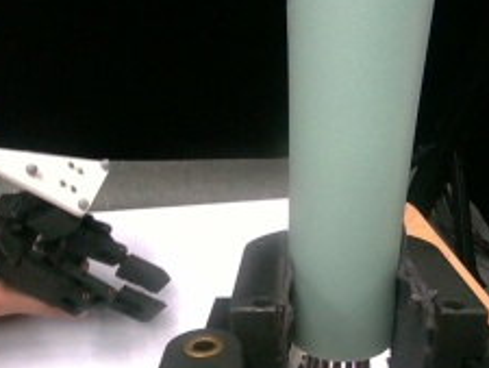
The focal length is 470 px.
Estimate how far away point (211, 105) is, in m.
1.349
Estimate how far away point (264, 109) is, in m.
1.418
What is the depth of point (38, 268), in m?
0.320
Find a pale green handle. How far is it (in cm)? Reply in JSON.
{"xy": [357, 29], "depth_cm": 7.5}
